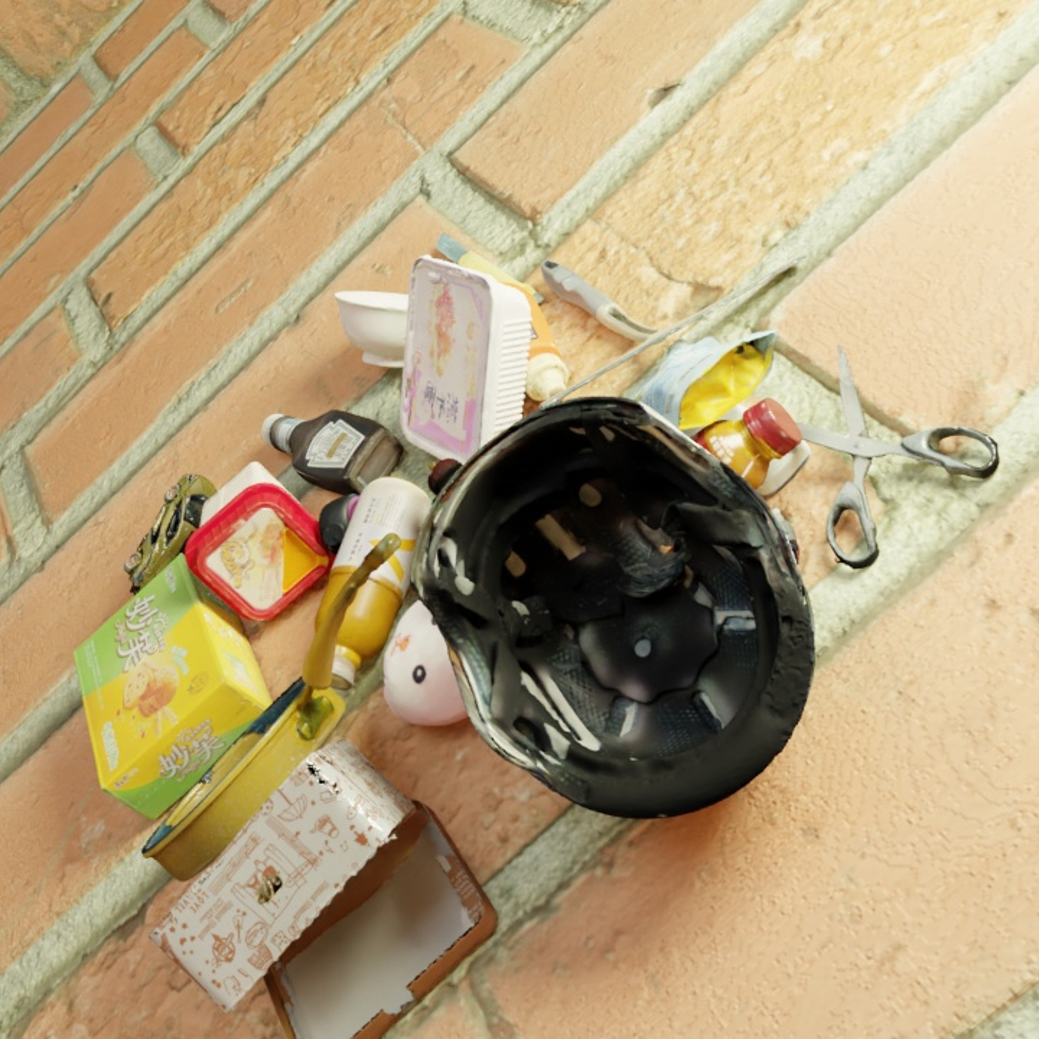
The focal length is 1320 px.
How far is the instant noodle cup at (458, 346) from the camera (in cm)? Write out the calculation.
Opposite edges: (475, 270), (452, 459)
Real span parallel to the image plane ≈ 16.7 cm
Apparent span = √((475 − 452)² + (459 − 270)²) = 190 px
Depth = focal length × real span ÷ apparent span = 1320 × 16.7 ÷ 190 = 116.0 cm
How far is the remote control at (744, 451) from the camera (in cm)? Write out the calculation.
Opposite edges: (710, 423), (784, 486)
Real span parallel to the image plane ≈ 7.3 cm
Apparent span = √((784 − 710)² + (486 − 423)²) = 97 px
Depth = focal length × real span ÷ apparent span = 1320 × 7.3 ÷ 97 = 99.3 cm
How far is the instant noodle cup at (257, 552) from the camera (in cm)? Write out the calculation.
Opposite edges: (209, 498), (302, 595)
Real span parallel to the image plane ≈ 12.8 cm
Apparent span = √((302 − 209)² + (595 − 498)²) = 134 px
Depth = focal length × real span ÷ apparent span = 1320 × 12.8 ÷ 134 = 126.1 cm
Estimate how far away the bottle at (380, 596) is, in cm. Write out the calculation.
Opposite edges: (404, 478), (333, 684)
Real span parallel to the image plane ≈ 18.7 cm
Apparent span = √((404 − 333)² + (684 − 478)²) = 218 px
Depth = focal length × real span ÷ apparent span = 1320 × 18.7 ÷ 218 = 113.2 cm
